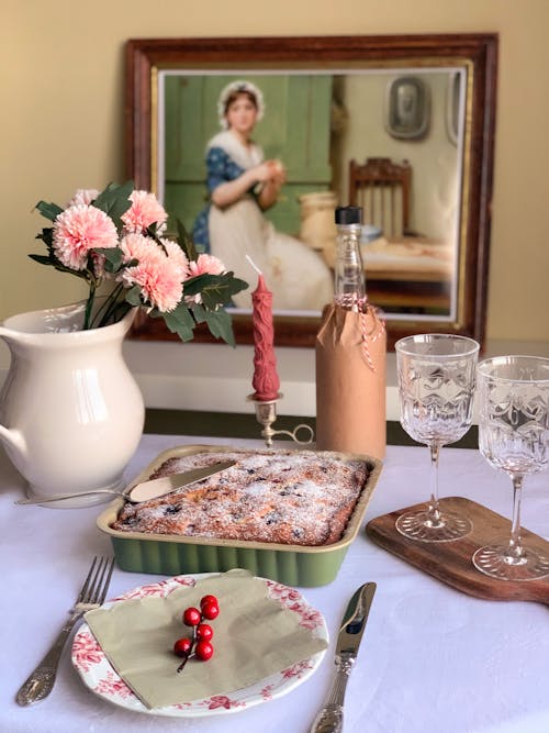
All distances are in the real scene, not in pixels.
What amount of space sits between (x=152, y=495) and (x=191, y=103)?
138 centimetres

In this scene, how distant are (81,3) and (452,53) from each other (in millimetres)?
889

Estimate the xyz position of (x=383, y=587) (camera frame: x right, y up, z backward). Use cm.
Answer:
(11, -23, -99)

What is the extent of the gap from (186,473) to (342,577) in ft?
0.76

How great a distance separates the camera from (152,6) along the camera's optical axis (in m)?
2.25

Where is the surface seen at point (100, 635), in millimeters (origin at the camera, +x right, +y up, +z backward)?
(-155, -240, -853)

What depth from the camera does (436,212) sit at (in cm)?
214

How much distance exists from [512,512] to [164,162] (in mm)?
1382

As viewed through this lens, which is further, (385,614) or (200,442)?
(200,442)

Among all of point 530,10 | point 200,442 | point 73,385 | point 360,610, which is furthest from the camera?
point 530,10

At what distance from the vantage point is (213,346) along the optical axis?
231 cm

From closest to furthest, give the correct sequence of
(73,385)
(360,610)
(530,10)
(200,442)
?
1. (360,610)
2. (73,385)
3. (200,442)
4. (530,10)

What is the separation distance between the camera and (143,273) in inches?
44.8

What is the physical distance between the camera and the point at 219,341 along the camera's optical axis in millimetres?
2295

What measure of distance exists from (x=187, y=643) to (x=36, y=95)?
1.84 m

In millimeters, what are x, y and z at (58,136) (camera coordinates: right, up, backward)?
(-530, 564, -2352)

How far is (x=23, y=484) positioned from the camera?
1.29 metres

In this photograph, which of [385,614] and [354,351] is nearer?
[385,614]

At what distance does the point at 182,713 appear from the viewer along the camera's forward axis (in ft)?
2.47

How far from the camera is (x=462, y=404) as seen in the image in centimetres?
109

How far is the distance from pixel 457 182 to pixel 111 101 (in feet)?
2.78

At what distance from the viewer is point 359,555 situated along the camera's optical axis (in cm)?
107

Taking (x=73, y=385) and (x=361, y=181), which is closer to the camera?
(x=73, y=385)
